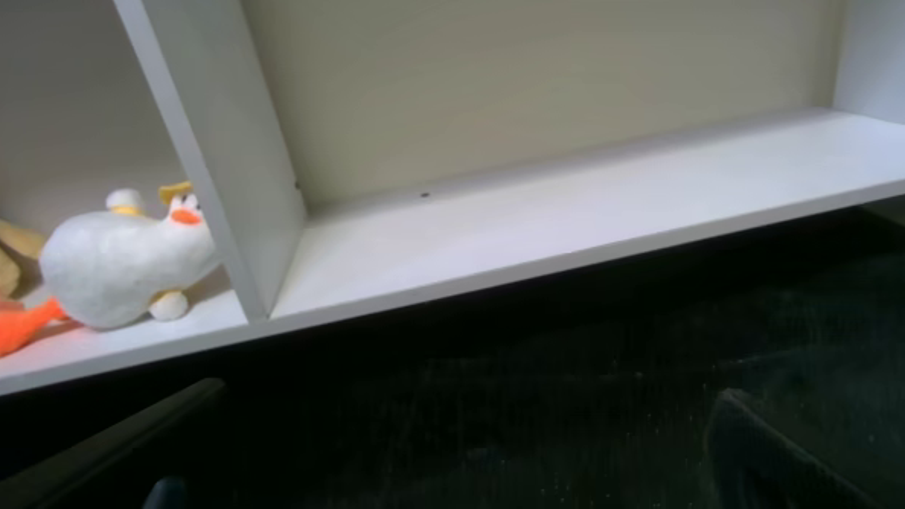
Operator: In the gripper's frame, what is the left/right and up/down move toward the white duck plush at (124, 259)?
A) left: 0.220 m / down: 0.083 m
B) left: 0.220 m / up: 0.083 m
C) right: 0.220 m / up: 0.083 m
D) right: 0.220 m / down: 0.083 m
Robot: A
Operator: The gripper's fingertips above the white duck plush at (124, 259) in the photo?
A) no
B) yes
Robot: A
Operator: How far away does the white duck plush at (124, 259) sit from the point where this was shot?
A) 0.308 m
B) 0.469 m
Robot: A
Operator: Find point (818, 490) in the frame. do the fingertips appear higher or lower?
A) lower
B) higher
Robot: B
